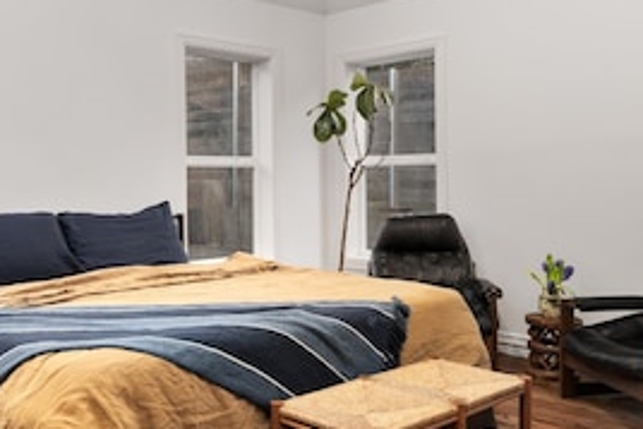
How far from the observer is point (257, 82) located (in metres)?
5.55

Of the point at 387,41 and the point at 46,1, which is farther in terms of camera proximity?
the point at 387,41

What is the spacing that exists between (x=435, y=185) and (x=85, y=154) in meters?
2.48

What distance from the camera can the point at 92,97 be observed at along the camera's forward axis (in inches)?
172

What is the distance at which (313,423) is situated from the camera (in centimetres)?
224

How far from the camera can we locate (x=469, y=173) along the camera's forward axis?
16.9 ft

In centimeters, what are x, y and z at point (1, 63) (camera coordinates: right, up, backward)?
(-177, 84, -392)

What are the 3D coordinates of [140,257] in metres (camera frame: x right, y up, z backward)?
(-1.01, -0.23, -4.05)

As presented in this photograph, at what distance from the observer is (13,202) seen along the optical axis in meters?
4.00

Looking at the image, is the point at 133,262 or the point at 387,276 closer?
the point at 133,262

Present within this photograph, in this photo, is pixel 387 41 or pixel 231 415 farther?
pixel 387 41

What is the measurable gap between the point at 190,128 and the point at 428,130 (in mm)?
1712

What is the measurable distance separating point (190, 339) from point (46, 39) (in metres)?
2.57

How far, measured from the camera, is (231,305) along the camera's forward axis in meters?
2.91

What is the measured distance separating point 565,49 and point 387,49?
1.29 metres

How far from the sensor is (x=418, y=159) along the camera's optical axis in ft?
18.1

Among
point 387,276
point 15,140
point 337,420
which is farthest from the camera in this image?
point 387,276

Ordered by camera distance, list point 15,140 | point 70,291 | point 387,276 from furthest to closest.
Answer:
1. point 387,276
2. point 15,140
3. point 70,291

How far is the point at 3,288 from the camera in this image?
3.23m

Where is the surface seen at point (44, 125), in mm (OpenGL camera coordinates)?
(-1603, 514, -4137)

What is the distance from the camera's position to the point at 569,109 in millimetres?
4682

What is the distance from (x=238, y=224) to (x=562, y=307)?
92.6 inches

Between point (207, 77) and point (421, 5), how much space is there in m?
1.59
